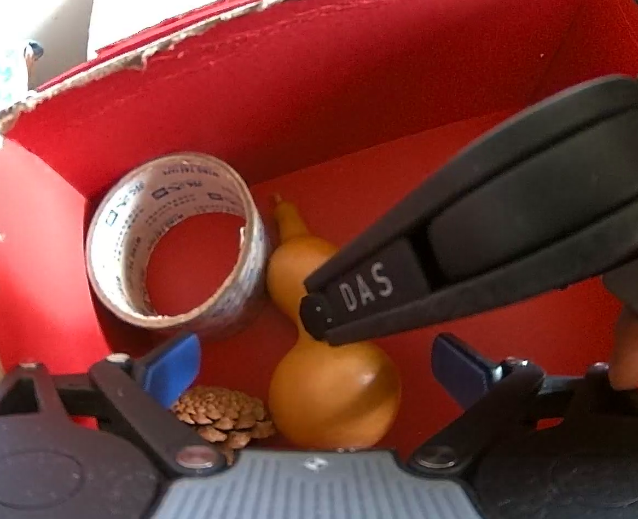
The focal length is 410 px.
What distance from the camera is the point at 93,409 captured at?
0.09m

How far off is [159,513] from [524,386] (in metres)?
0.08

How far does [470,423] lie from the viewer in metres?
0.07

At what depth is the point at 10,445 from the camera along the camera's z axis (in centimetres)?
5.1

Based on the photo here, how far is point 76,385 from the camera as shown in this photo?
3.27 inches

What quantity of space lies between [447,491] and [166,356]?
0.283ft

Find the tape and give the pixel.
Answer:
(176,252)

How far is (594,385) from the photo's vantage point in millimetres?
78

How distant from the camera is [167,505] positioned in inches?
1.90

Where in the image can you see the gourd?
[335, 390]

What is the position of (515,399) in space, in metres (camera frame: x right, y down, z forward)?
(0.043, 0.031, 0.079)

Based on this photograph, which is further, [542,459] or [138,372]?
[138,372]

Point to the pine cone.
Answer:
(219,413)

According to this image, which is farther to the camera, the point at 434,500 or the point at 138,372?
the point at 138,372

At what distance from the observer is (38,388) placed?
0.243ft

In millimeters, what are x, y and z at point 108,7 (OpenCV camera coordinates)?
(-230, -269, 336)

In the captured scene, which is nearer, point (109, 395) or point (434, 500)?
point (434, 500)

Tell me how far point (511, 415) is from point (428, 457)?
23 millimetres

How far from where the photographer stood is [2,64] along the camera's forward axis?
0.34 meters

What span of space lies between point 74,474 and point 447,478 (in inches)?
2.35
